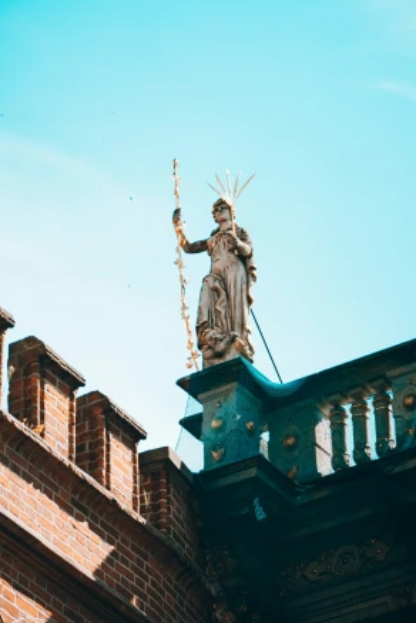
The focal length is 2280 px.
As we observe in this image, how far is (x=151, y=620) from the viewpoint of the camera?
2027cm

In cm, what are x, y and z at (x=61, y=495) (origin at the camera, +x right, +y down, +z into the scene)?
(-126, 159, 1966)

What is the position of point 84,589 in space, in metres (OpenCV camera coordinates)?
(-1.05, 2.37, 19.49)

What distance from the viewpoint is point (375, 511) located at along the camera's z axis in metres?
21.1

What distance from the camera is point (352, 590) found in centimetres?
2121

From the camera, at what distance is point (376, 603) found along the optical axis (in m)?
21.1

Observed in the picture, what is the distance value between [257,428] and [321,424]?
2.05ft

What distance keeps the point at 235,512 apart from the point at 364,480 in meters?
1.27

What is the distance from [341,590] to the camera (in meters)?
21.3

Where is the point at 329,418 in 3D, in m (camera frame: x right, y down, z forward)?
(1.19, 1.05, 22.27)

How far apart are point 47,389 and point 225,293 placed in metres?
3.38

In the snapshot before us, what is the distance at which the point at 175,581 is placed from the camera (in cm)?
2107

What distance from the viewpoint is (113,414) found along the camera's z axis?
20.9 meters

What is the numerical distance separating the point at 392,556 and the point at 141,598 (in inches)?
95.7

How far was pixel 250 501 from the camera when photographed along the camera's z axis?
2130 centimetres

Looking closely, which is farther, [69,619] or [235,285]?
[235,285]

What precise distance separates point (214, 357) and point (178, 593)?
2627 millimetres

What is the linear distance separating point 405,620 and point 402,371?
2.41 metres

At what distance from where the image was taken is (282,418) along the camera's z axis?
882 inches
